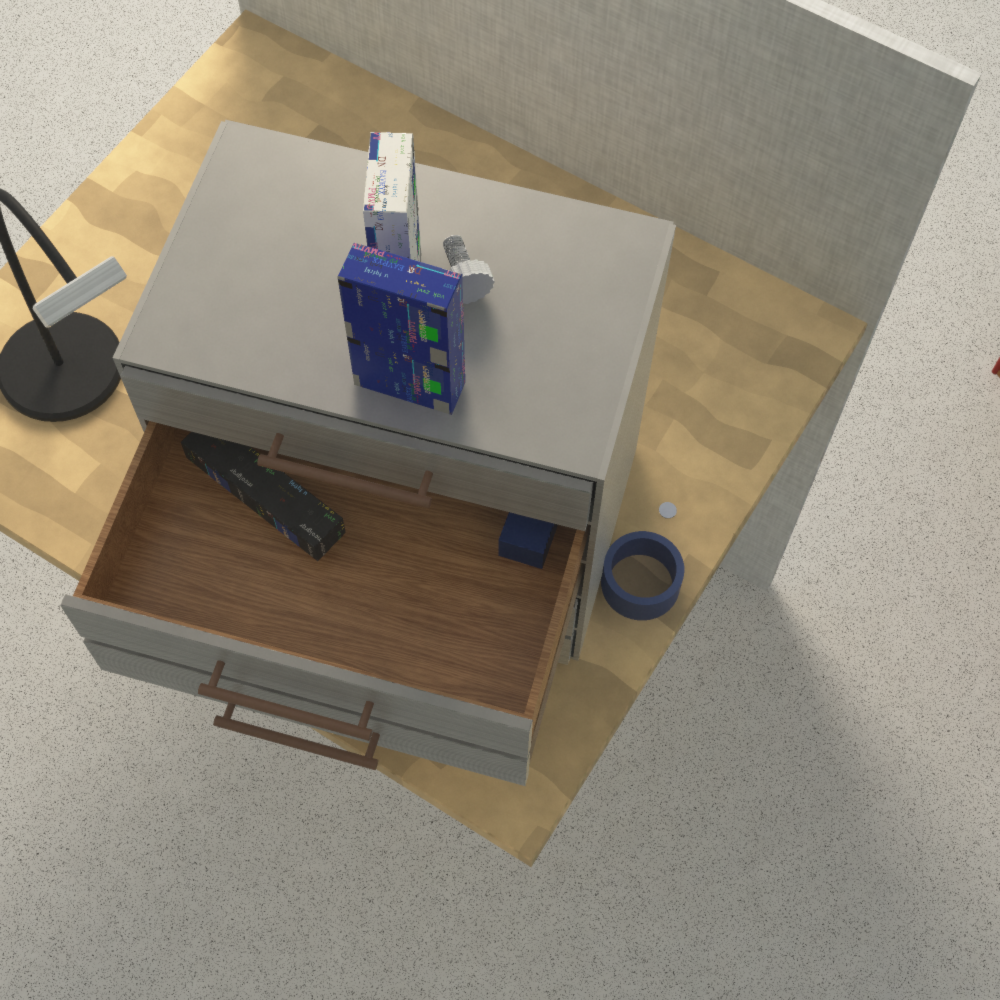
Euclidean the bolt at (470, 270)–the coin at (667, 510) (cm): 56
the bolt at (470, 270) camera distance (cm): 142
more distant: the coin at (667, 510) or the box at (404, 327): coin
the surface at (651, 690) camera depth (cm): 270
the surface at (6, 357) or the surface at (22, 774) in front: surface at (6, 357)
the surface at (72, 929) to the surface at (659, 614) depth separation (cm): 71
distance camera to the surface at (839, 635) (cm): 275
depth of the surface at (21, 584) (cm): 279
